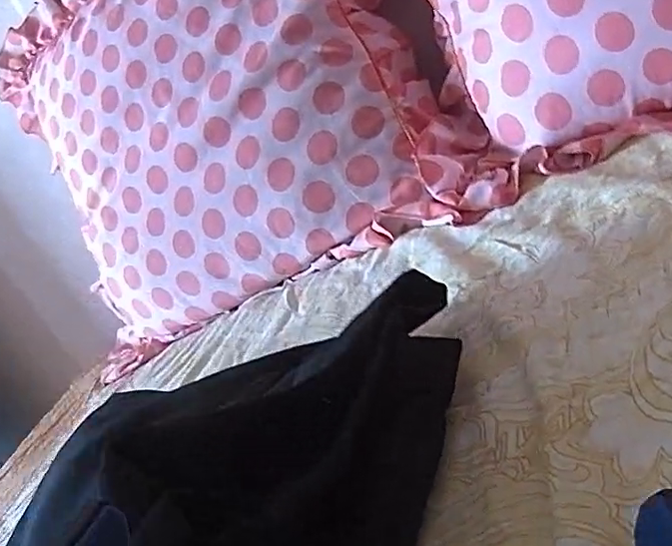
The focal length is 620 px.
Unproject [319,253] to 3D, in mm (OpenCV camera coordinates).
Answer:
(-15, -18, 545)

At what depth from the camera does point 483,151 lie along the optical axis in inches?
19.85

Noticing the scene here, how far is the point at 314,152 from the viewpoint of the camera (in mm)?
522

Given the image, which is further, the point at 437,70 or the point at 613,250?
the point at 437,70

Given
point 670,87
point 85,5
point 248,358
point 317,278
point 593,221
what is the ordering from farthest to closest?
point 85,5 → point 317,278 → point 248,358 → point 670,87 → point 593,221

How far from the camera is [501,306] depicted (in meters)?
0.310

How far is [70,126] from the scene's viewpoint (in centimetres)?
64.2

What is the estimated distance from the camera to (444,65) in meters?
0.543

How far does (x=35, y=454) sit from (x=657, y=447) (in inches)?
26.46

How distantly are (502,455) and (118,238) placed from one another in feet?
1.734

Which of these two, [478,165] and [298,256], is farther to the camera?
[298,256]

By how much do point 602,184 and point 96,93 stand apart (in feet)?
1.671

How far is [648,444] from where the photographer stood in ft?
0.578

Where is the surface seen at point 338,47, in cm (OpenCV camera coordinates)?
(0.0, -19.6, 51.0)

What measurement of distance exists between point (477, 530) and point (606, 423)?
0.059 meters

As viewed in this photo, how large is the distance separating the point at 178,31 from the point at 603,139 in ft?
1.294

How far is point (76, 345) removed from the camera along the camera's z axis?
0.959 meters

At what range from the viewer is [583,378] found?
0.225m

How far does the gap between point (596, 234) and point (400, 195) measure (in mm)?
210

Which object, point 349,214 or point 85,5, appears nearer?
point 349,214

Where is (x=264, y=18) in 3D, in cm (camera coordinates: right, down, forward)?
(-6.6, -22.8, 51.7)

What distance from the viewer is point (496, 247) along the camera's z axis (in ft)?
1.237

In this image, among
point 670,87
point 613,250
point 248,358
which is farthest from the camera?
point 248,358
